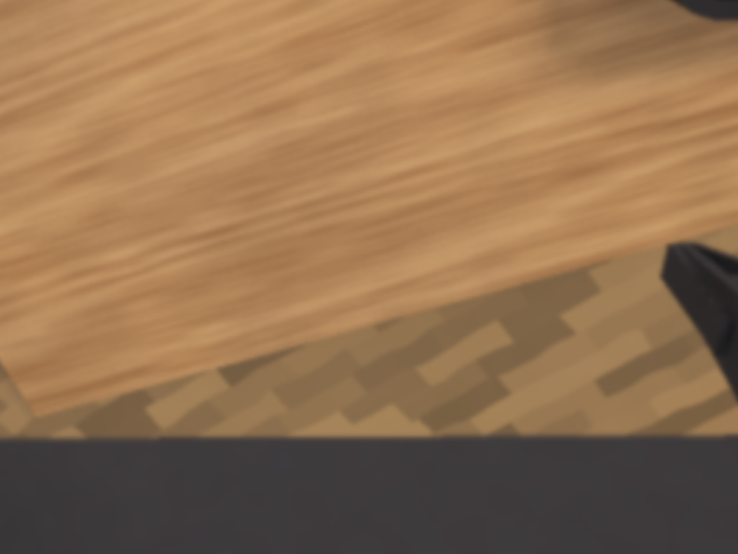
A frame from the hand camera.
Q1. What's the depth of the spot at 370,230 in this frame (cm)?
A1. 23.0 centimetres.

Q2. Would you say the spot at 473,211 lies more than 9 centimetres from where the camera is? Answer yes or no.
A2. Yes.

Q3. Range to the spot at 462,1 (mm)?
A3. 191 millimetres.

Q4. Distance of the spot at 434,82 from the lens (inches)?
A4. 8.0 inches.

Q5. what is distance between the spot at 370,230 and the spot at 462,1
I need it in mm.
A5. 73 millimetres.

